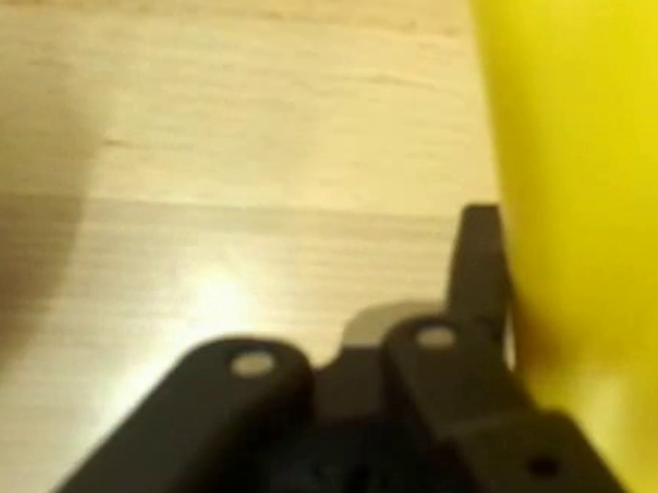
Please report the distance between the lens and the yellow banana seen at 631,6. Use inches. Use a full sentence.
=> From where the picture was taken, the yellow banana seen at 631,6 is about 4.7 inches away.
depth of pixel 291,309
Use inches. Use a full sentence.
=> The depth of pixel 291,309 is 10.8 inches.
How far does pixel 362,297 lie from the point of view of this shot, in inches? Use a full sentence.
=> The z-distance from the camera to pixel 362,297 is 10.7 inches.
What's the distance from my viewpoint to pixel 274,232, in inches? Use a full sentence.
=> The scene depth at pixel 274,232 is 10.5 inches.
